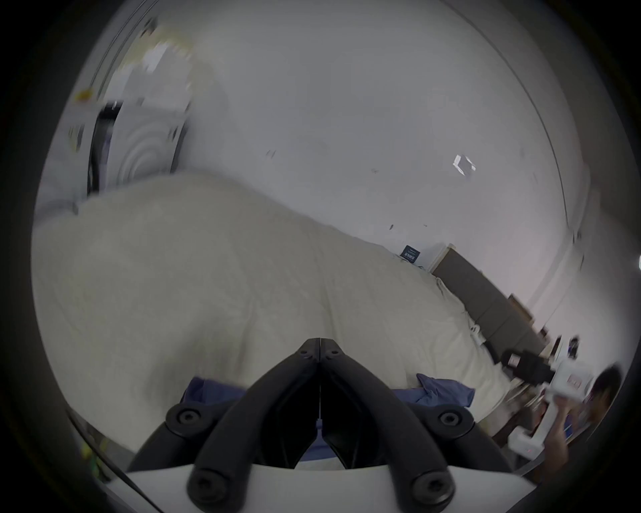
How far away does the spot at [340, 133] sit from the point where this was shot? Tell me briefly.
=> The camera is 101.4 cm from the spot at [340, 133].
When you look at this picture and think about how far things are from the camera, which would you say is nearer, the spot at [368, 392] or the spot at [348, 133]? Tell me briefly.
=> The closer one is the spot at [368, 392].
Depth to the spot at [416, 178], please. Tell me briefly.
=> About 119.4 cm.
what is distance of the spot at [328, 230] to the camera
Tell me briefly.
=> 110.1 cm or so.
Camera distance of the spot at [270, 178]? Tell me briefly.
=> Around 111.1 cm.
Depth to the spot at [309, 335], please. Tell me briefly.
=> It's 38.7 cm away.
